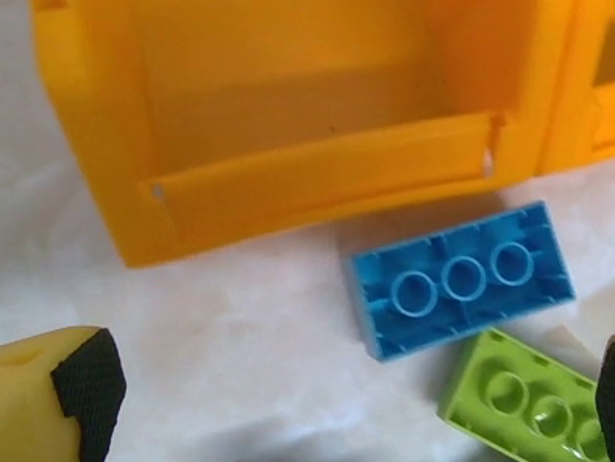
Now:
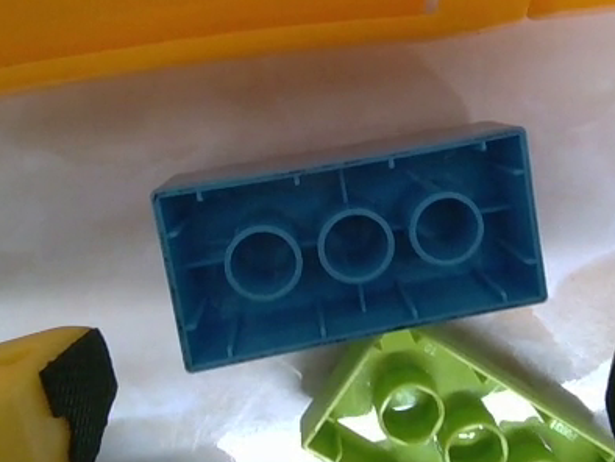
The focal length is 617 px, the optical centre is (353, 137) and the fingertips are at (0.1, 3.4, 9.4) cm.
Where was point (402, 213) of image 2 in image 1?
[486, 258]
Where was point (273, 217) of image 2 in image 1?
[416, 267]
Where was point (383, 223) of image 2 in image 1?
[477, 263]
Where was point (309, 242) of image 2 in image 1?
[437, 280]
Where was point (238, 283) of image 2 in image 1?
[401, 307]
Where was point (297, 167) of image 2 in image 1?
[427, 236]
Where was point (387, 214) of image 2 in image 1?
[478, 258]
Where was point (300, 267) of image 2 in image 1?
[435, 293]
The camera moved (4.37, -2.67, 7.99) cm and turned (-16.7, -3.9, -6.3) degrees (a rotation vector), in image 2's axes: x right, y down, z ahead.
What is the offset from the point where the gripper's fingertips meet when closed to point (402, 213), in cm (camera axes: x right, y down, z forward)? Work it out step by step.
Match in image 1: (486, 258)
Lens distortion: small
Without the rotation = (486, 258) rotated by (16.7, 3.9, 6.3) degrees = (524, 93)
Shift in x = 524 - 402 = 122 px
Pixels from centre = 524 - 353 = 171 px
Depth = (focal length · move right - pixels from centre · move ahead) / shift = (617 · 4.37 - 171 · 7.99) / 122 = (2696.29 - 1366.29) / 122 = 1330 / 122 = 10.9 cm
Right of the camera = (x - centre x) · depth / focal length = (402 - 353) · 10.9 / 617 = 0.9 cm
Down from the camera = (y - centre y) · depth / focal length = (213 - 137) · 10.9 / 617 = 1.3 cm
From the fingertips = (right, down, depth) - fingertips = (0.9, 1.3, 10.9) - (0.1, 3.4, 9.4) = (0.8, -2.1, 1.5) cm
Between the fingers? no
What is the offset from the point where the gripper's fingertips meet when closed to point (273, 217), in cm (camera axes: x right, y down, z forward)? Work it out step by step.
Match in image 1: (416, 267)
Lens distortion: small
Without the rotation = (416, 267) rotated by (16.7, 3.9, 6.3) degrees = (453, 94)
Shift in x = 453 - 273 = 180 px
Pixels from centre = 453 - 353 = 100 px
Depth = (focal length · move right - pixels from centre · move ahead) / shift = (617 · 4.37 - 100 · 7.99) / 180 = (2696.29 - 799) / 180 = 1897.29 / 180 = 10.5 cm
Right of the camera = (x - centre x) · depth / focal length = (273 - 353) · 10.5 / 617 = -1.4 cm
Down from the camera = (y - centre y) · depth / focal length = (217 - 137) · 10.5 / 617 = 1.4 cm
From the fingertips = (right, down, depth) - fingertips = (-1.4, 1.4, 10.5) - (0.1, 3.4, 9.4) = (-1.5, -2.0, 1.1) cm
Between the fingers? no
